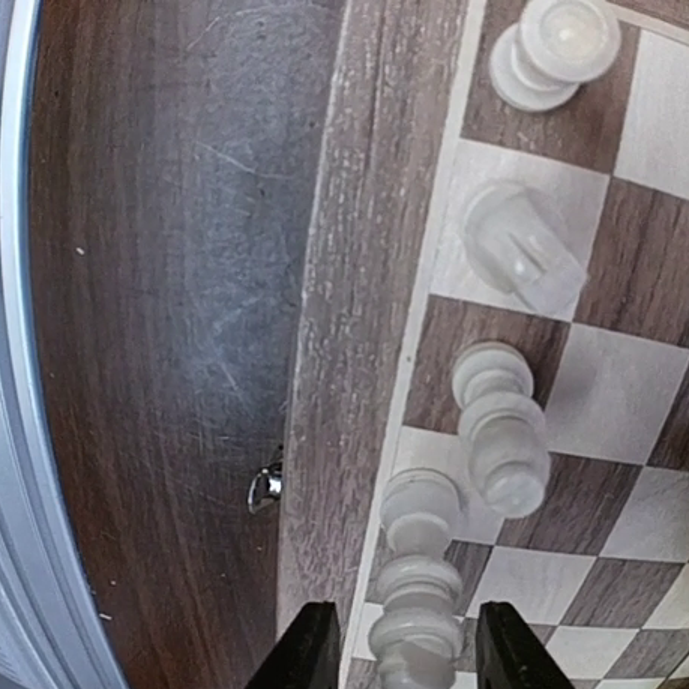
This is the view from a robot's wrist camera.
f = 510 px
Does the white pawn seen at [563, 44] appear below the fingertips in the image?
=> no
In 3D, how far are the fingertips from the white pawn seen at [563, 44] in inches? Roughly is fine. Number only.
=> 4
